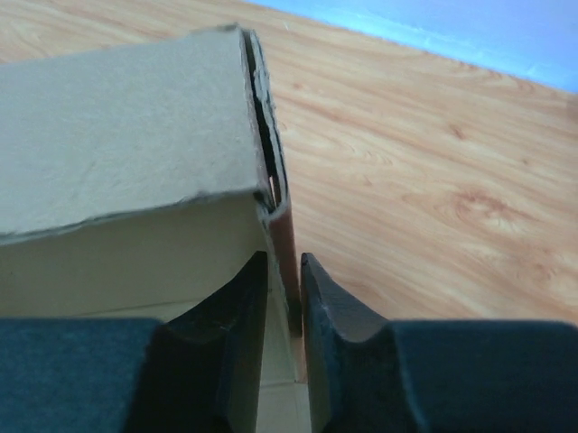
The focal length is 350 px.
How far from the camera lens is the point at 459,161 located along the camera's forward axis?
0.283 m

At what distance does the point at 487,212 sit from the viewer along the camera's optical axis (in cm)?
26.1

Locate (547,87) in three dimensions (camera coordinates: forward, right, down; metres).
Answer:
(0.314, 0.236, -0.114)

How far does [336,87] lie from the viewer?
0.328 meters

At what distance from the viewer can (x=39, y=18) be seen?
40.8 centimetres

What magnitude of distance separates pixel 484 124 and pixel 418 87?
2.61 inches

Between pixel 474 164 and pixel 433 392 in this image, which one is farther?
pixel 474 164

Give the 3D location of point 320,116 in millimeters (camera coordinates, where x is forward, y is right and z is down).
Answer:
(313, 30, -87)

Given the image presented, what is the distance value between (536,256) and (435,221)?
7.0 cm

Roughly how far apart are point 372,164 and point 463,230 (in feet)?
0.279

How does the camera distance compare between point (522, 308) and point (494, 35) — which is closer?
point (522, 308)

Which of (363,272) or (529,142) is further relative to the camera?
(529,142)

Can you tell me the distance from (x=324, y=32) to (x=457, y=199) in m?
0.226

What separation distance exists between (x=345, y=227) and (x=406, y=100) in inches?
5.56

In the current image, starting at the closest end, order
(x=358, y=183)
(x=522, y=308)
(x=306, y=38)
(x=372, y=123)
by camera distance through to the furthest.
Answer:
(x=522, y=308), (x=358, y=183), (x=372, y=123), (x=306, y=38)

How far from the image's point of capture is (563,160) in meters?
0.278

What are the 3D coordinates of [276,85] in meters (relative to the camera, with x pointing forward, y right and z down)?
(0.335, -0.009, -0.123)

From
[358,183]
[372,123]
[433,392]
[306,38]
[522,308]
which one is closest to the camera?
[433,392]

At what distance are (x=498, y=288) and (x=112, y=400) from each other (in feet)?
0.849

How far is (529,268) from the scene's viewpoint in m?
0.239

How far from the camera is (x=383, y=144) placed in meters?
0.295

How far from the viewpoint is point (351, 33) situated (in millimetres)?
363

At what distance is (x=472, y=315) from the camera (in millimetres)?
227
